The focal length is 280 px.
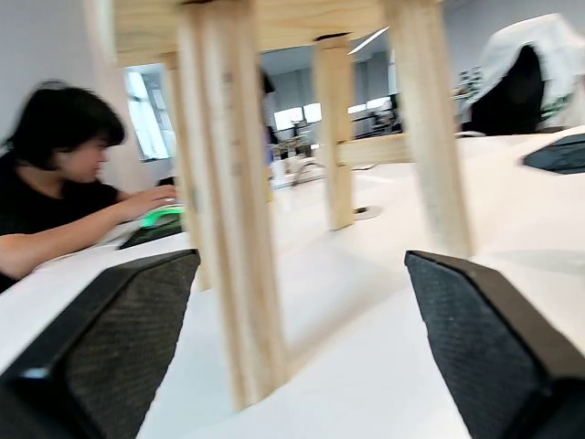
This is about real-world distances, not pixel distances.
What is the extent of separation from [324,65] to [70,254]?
69.8 centimetres

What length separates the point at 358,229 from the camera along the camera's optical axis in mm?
388

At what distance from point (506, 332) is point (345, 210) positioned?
34.7cm

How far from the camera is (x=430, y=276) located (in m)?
0.079

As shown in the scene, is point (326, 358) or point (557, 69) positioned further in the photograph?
point (557, 69)

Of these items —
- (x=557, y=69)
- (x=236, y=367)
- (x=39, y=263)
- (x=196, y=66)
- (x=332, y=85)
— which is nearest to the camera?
(x=196, y=66)

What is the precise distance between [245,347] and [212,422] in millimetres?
49

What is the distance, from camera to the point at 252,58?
135mm

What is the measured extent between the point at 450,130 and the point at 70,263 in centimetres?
70.1

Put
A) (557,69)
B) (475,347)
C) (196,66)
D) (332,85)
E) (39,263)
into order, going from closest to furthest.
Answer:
(475,347) → (196,66) → (332,85) → (39,263) → (557,69)

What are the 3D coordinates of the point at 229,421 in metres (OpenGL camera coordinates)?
(-0.040, -0.106, -0.162)

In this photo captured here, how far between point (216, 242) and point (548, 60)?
1780 mm

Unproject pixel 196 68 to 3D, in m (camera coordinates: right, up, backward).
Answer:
(-0.048, 0.081, -0.131)

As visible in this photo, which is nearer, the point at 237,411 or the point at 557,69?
the point at 237,411

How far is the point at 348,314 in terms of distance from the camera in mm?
226

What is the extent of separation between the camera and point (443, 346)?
0.243 feet

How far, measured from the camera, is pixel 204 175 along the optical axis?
0.462 ft

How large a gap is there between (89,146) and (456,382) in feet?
3.038

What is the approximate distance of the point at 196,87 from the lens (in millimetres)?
133

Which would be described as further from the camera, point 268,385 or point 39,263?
point 39,263

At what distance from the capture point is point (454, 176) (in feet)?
0.705

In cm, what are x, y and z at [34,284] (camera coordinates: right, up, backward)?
(-46.8, -8.1, -48.7)

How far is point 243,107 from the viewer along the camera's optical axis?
136mm
